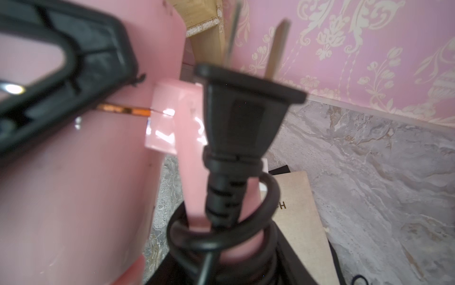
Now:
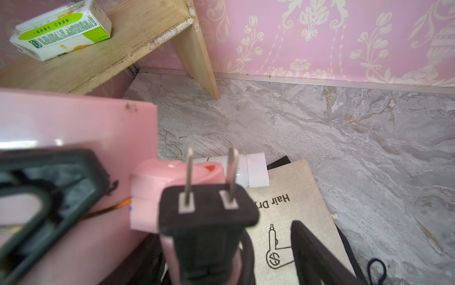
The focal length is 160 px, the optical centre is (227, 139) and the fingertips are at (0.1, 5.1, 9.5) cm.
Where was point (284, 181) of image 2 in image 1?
[283, 189]
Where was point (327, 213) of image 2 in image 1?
[320, 226]
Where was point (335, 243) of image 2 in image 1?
[325, 255]
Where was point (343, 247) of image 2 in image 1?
[332, 260]
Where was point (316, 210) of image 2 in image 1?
[310, 221]
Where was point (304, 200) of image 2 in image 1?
[299, 210]
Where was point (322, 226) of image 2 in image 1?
[314, 237]
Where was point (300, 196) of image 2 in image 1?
[296, 206]
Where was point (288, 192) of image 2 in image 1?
[285, 199]
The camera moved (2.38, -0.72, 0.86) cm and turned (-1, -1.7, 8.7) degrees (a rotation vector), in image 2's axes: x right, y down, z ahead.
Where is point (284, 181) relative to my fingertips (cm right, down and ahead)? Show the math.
Same point in image 1: (283, 189)
Lens distortion: small, but non-square pixels can throw off triangulation
Depth by eye ≈ 32.7 cm
Right of the camera ≈ 11.7 cm
Down from the camera ≈ 7.9 cm
Offset = (right, down, depth) - fingertips = (11.7, 7.9, 32.7) - (0.1, 5.1, 9.5) = (11.6, 2.8, 23.2) cm
Between the fingers? no
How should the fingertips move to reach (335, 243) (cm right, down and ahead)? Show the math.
Same point in image 1: (325, 255)
Lens distortion: small, but non-square pixels can throw off triangulation
Depth by eye ≈ 25.8 cm
Right of the camera ≈ 17.4 cm
Down from the camera ≈ 15.6 cm
Offset = (right, down, depth) - fingertips = (17.4, 15.6, 25.8) - (0.1, 5.1, 9.5) = (17.3, 10.5, 16.3) cm
Between the fingers? no
